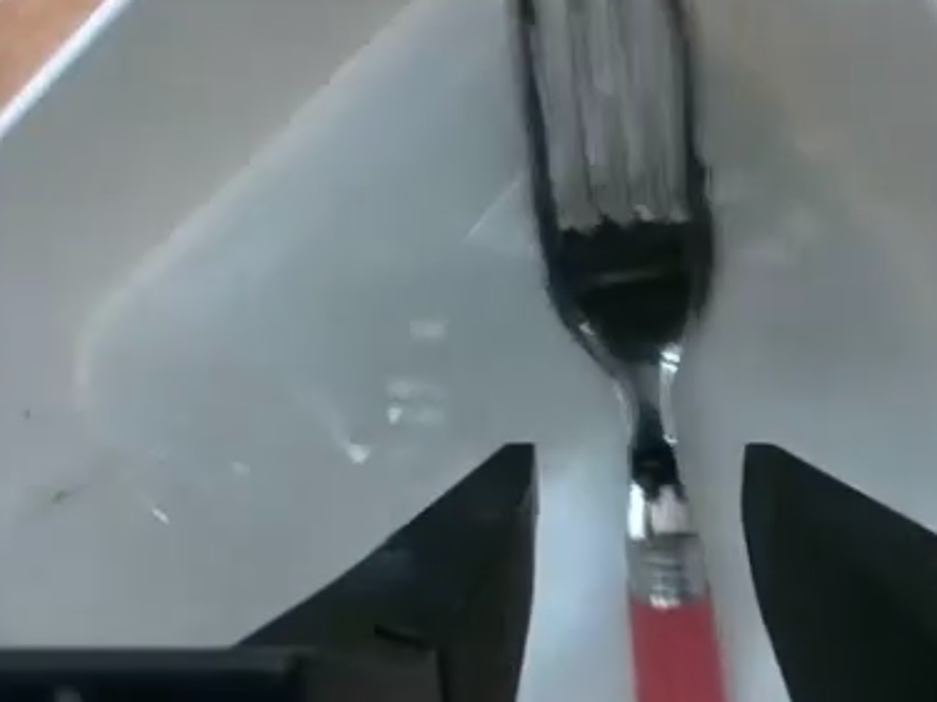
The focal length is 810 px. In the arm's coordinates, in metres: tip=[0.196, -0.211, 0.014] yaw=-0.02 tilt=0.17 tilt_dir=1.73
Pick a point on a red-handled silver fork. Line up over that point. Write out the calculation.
Red-handled silver fork: at (640, 385)
Going straight down, the gripper lands at: (642, 433)
Error right in the image: about 0.000 m
Error up in the image: about 0.008 m
Image right, in the arm's axes = (cos(yaw), sin(yaw)) = (cos(-0.02), sin(-0.02)) = (1.000, -0.020)
Image up, in the arm's axes = (-sin(yaw), cos(yaw)) = (0.020, 1.000)
Move = error right * image right + error up * image up = 0.000 * (1.000, -0.020) + 0.008 * (0.020, 1.000) = (0.000, 0.008) m
Target = tip + move = (0.196, -0.211) + (0.000, 0.008) = (0.196, -0.203) m
Length of the move = sqrt(0.000^2 + 0.008^2) = 0.008 m
Lined up before the move (within 0.02 m)? 0.008 < 0.02, so yes
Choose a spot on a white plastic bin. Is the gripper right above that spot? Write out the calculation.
White plastic bin: at (246, 360)
Going straight down, the gripper lands at: (642, 433)
Error right in the image: about -0.065 m
Error up in the image: about 0.012 m
Image right, in the arm's axes = (cos(yaw), sin(yaw)) = (cos(-0.02), sin(-0.02)) = (1.000, -0.020)
Image up, in the arm's axes = (-sin(yaw), cos(yaw)) = (0.020, 1.000)
Move = error right * image right + error up * image up = -0.065 * (1.000, -0.020) + 0.012 * (0.020, 1.000) = (-0.065, 0.013) m
Target = tip + move = (0.196, -0.211) + (-0.065, 0.013) = (0.131, -0.198) m
Length of the move = sqrt((-0.065)^2 + 0.013^2) = 0.066 m
Lined up (within 0.02 m)? 0.066 >= 0.02, so no
